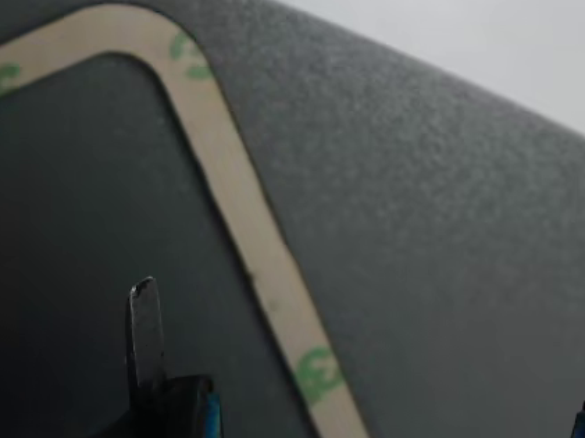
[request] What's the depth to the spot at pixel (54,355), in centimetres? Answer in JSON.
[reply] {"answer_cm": 23.1}
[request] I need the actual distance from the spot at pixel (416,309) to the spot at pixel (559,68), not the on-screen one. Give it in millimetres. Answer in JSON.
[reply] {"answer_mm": 68}
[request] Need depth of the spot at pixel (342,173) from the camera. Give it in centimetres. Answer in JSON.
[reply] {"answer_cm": 22.2}
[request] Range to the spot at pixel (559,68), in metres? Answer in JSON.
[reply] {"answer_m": 0.217}
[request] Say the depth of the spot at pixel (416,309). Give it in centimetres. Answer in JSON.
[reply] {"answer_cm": 23.2}
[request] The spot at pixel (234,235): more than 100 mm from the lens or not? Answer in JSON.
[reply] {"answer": true}
